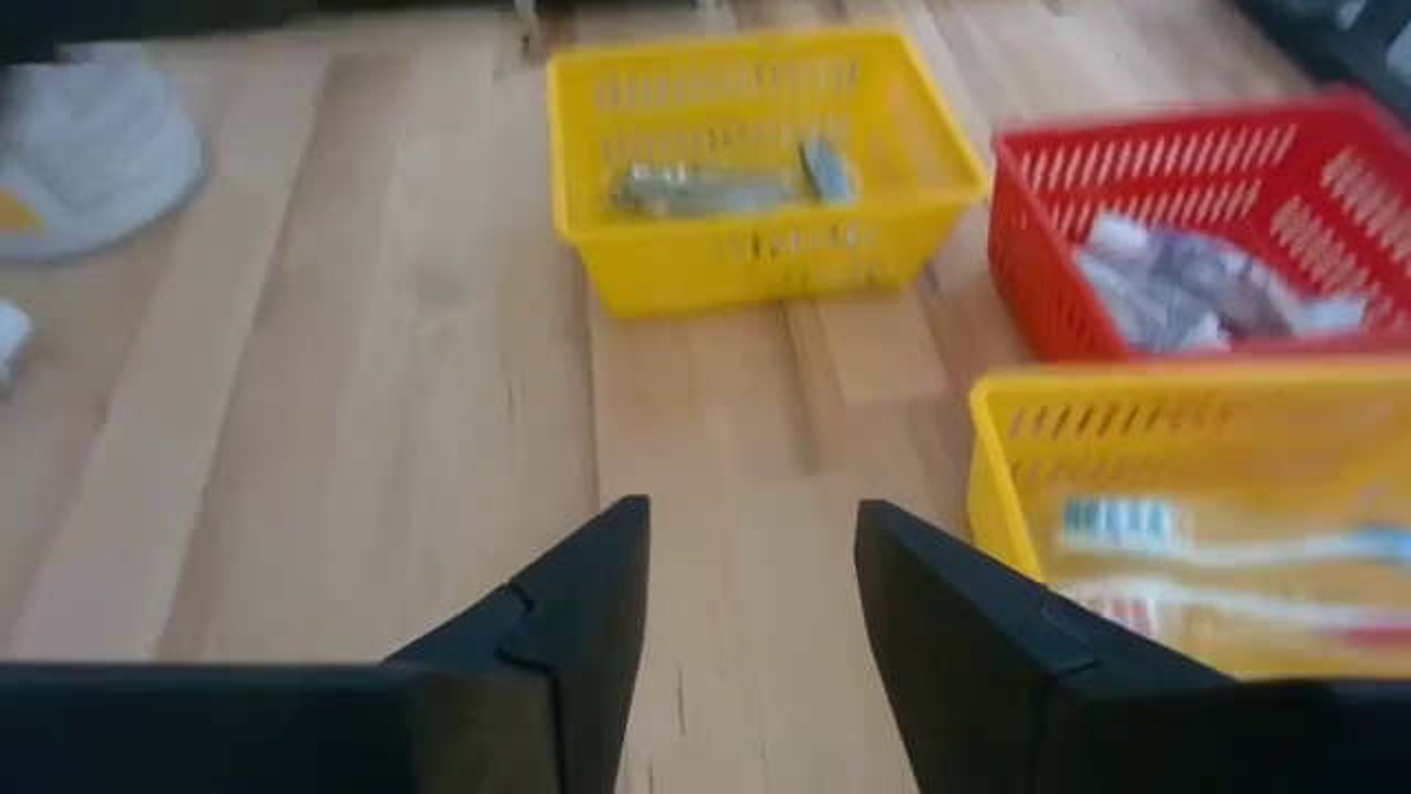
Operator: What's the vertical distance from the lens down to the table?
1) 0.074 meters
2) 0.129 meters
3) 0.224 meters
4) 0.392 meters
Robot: 3
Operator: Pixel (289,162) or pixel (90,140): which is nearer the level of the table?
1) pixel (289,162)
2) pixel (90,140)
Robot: 1
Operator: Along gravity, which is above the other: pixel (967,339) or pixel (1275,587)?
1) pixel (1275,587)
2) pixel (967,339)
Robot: 1
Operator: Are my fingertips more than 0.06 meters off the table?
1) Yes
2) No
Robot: 1
